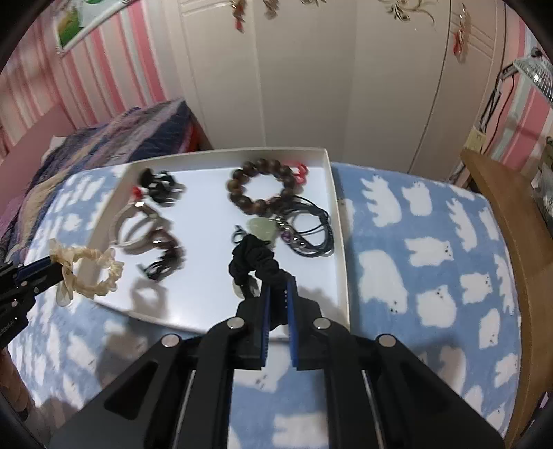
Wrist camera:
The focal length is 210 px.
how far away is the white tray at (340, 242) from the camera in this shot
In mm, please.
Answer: 200 mm
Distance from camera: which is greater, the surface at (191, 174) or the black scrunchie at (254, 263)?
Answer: the surface at (191, 174)
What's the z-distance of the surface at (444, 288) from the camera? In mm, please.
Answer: 187 mm
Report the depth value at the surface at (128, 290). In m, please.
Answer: 0.210 m
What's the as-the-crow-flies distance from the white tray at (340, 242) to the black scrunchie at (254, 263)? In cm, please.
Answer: 10.6 cm
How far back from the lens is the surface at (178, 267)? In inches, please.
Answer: 8.9 in
